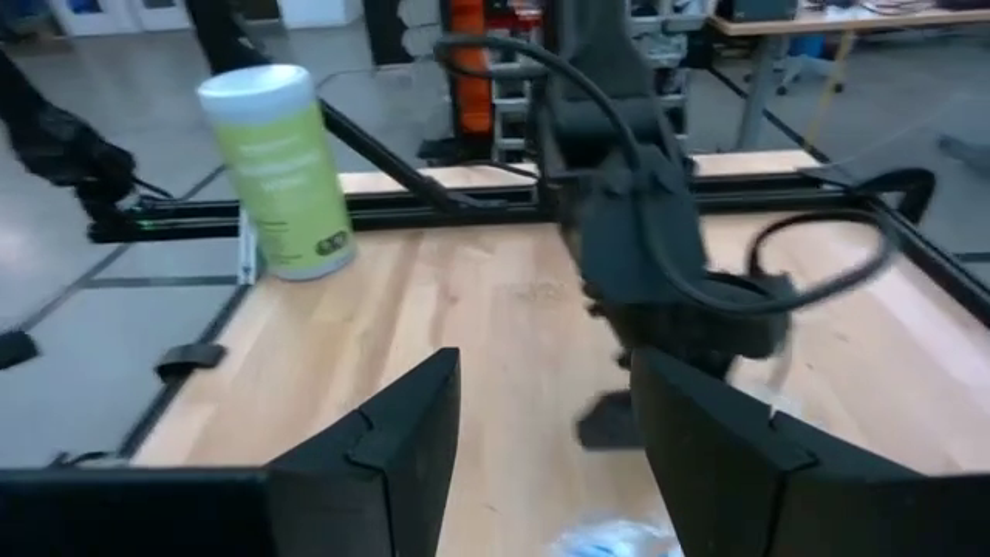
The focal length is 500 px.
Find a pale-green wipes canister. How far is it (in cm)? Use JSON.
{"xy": [256, 99], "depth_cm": 45.2}
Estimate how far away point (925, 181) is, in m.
0.581
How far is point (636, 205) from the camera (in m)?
0.242
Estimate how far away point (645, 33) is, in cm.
191.4
